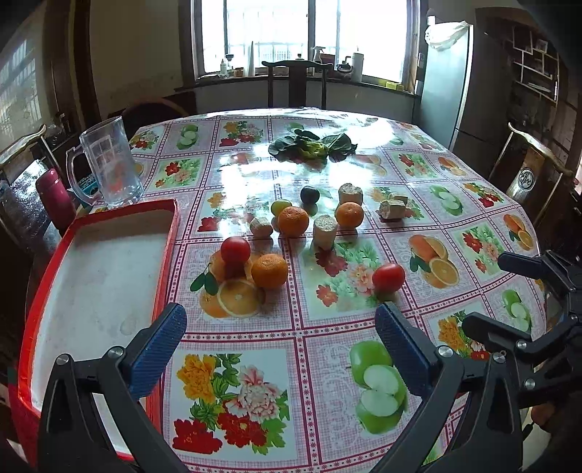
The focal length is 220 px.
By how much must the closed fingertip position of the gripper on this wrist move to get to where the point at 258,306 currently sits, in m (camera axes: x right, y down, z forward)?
(-0.020, 0.029, 0.072)

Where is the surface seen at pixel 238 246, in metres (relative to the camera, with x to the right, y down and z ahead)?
(-0.042, 0.008, 0.223)

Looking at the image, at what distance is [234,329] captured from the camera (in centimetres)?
18.5

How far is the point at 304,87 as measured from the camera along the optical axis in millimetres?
1237

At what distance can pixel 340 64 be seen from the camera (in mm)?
1248

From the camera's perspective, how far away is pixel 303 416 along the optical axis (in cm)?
13.1

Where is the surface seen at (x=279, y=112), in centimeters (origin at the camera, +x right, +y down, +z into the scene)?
(-0.1, -32.4, 51.1)

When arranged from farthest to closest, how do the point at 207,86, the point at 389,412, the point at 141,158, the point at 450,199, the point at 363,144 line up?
the point at 207,86, the point at 363,144, the point at 141,158, the point at 450,199, the point at 389,412

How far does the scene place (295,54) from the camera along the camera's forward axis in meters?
1.260

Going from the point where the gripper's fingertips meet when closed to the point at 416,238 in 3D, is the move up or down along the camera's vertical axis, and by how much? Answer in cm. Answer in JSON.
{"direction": "up", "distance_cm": 3.5}

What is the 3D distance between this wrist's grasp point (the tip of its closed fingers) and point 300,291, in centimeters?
8.9

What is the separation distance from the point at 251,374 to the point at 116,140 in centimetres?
36.2

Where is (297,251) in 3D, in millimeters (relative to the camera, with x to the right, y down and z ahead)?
(19, 15, 252)

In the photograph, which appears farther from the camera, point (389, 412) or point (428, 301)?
point (428, 301)

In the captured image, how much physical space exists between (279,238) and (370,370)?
17.6 centimetres

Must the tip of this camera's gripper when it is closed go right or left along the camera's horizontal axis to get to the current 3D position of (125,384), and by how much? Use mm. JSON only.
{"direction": "left", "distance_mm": 49}

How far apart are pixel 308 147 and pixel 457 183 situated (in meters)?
0.328

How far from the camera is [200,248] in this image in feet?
0.834

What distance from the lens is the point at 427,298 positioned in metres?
0.201

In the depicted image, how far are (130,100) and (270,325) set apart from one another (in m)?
1.922

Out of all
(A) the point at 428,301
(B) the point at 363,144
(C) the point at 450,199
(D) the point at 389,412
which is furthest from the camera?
(B) the point at 363,144

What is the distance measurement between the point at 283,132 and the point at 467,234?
42.5 centimetres

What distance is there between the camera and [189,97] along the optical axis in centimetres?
130.5

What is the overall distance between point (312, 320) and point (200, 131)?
1.509 ft

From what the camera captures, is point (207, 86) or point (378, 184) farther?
point (207, 86)

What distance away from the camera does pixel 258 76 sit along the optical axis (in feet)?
4.099

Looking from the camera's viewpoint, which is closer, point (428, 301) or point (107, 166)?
point (428, 301)
